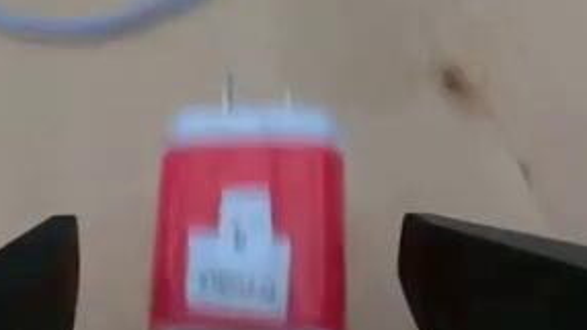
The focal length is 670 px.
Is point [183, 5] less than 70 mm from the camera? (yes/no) No
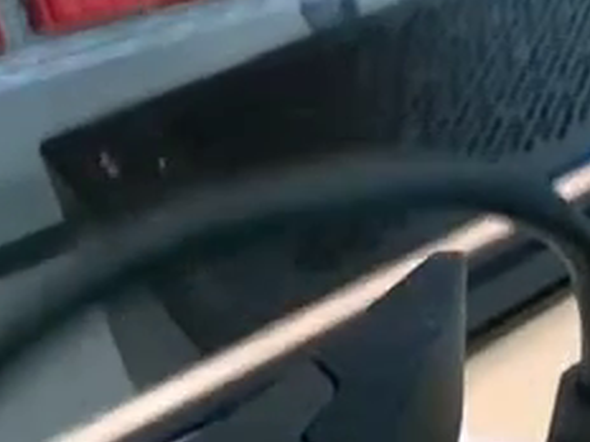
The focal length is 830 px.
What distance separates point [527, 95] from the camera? 568 mm
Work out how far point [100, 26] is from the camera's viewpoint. 1045 mm
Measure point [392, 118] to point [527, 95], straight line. 99 mm
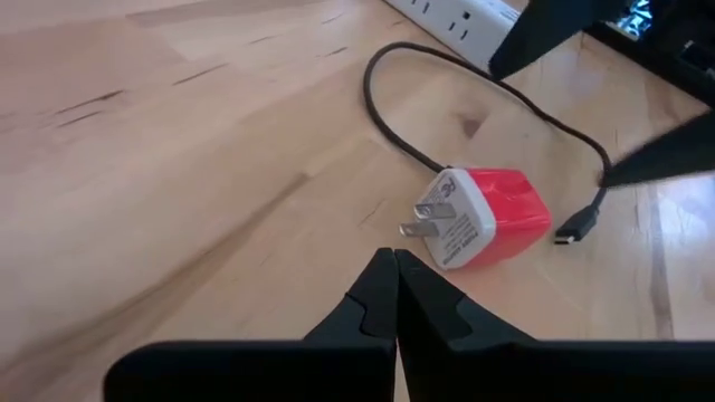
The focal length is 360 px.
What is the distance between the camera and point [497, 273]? 156 mm
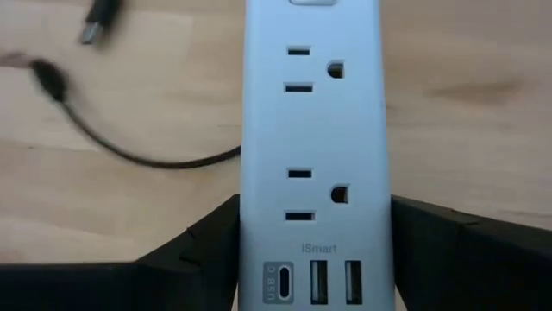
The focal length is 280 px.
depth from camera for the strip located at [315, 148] 84 mm
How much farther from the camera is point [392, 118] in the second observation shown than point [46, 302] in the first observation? 484 mm
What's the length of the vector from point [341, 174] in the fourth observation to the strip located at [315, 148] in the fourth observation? 11 mm
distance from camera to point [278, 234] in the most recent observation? 79 mm
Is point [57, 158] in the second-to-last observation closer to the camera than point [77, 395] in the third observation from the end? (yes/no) Yes
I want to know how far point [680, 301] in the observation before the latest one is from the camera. 190 mm
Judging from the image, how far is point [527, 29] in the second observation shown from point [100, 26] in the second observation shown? 587 mm
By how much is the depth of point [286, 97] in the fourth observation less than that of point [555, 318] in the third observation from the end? 156 mm
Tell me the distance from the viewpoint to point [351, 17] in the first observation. 164 mm
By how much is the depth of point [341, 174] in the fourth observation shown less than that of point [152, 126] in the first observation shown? 68 mm
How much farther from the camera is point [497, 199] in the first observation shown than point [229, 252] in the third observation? 25 mm
